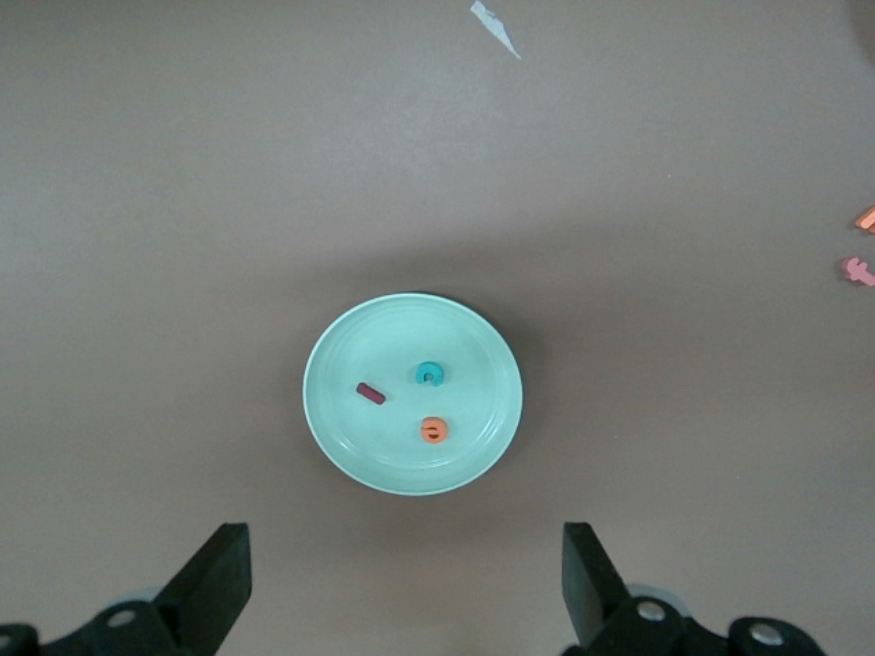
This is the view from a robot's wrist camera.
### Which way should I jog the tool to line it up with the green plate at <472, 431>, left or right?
Right.

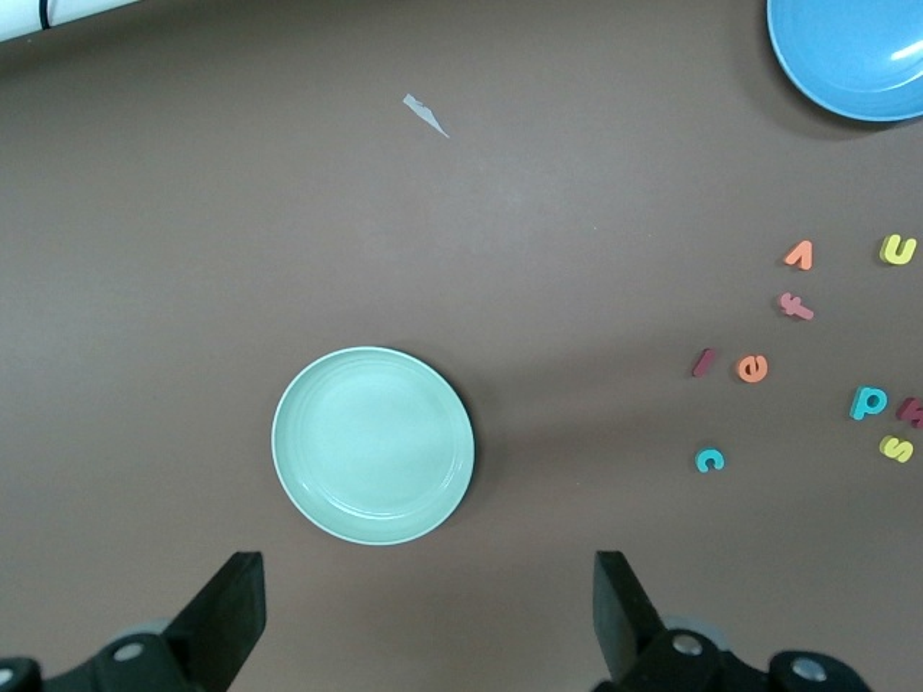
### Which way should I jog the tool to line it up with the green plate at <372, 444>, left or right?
Left.

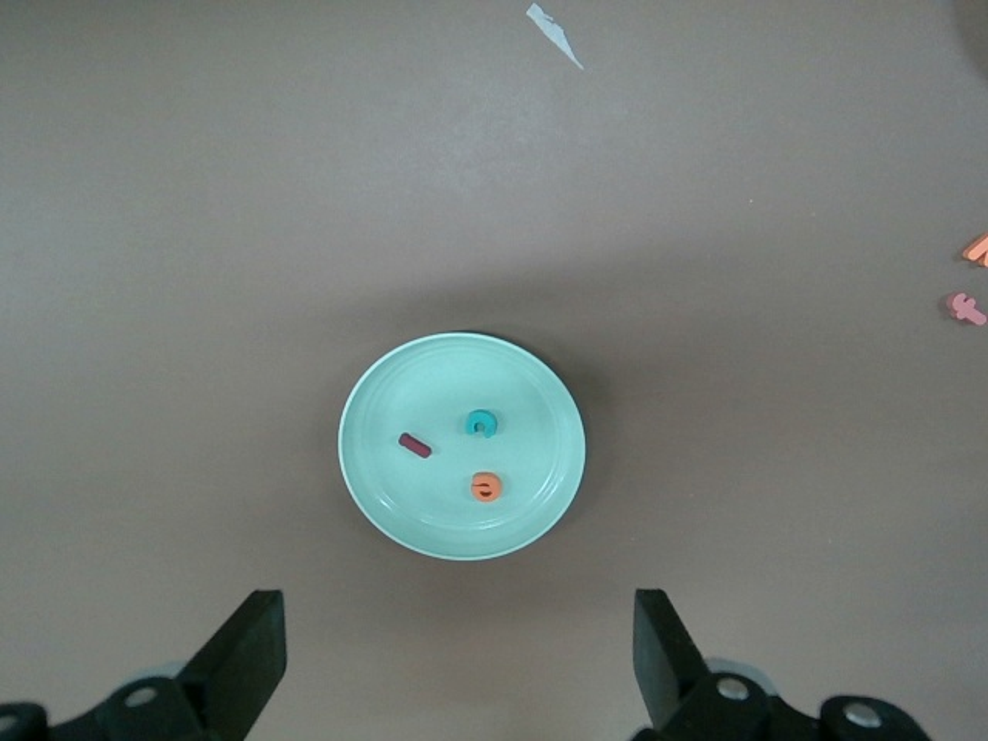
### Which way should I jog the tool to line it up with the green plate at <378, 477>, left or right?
Left.

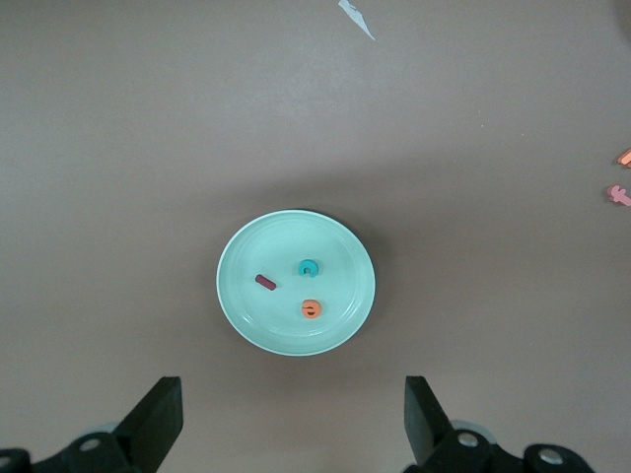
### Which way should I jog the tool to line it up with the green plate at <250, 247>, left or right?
Left.

